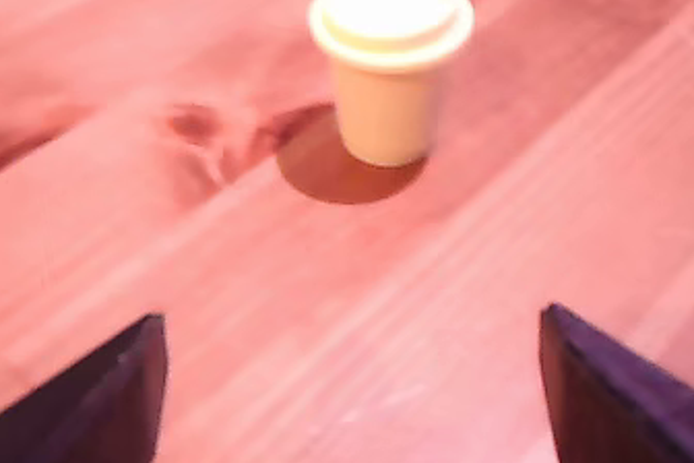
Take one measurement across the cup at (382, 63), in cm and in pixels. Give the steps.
True size: about 3.1 cm
Opposite edges: (333, 77), (466, 40)
Apparent size = sqrt((466 - 333)^2 + (77 - 40)^2) = 138 px
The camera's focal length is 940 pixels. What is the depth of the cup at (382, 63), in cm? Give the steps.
Distance = focal length * true size / apparent size = 940 * 3.1 / 138 = 21.1 cm
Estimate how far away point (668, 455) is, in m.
0.091
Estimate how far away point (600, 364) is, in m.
0.109
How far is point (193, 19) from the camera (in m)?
0.277
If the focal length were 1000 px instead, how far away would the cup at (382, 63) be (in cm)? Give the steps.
Distance = focal length * true size / apparent size = 1000 * 3.1 / 138 = 22.5 cm
